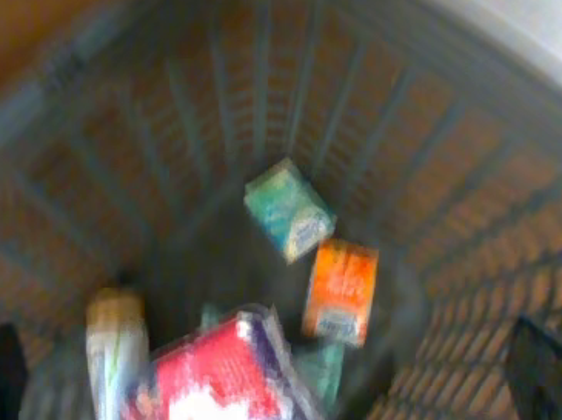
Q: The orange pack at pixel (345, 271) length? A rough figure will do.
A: 8 cm.
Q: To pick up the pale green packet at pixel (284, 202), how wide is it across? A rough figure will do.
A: 8 cm.
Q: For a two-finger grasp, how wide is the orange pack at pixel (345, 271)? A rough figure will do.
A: 5 cm.
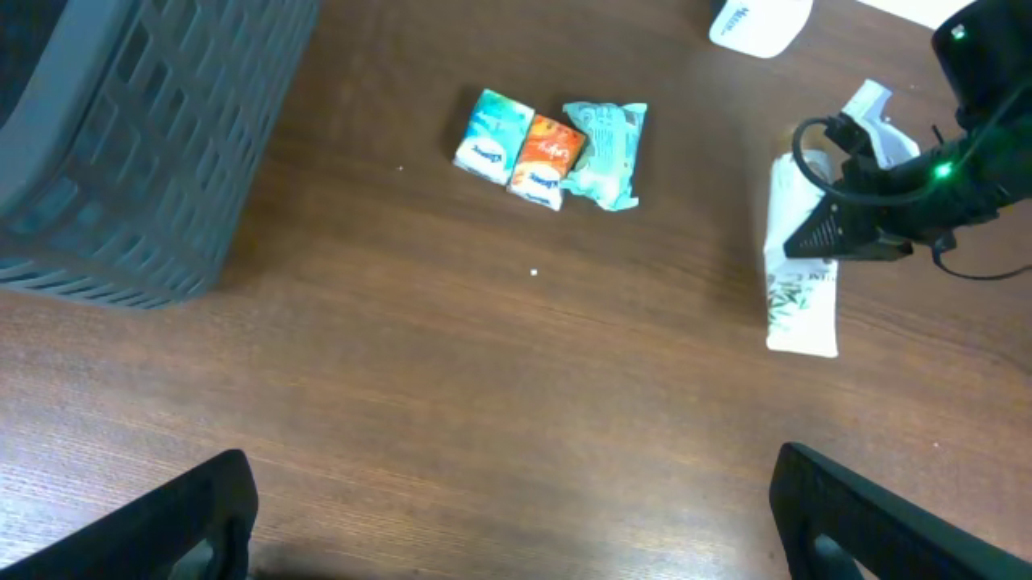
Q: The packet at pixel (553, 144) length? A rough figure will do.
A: 7 cm.
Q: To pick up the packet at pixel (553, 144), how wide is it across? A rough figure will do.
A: 4 cm.
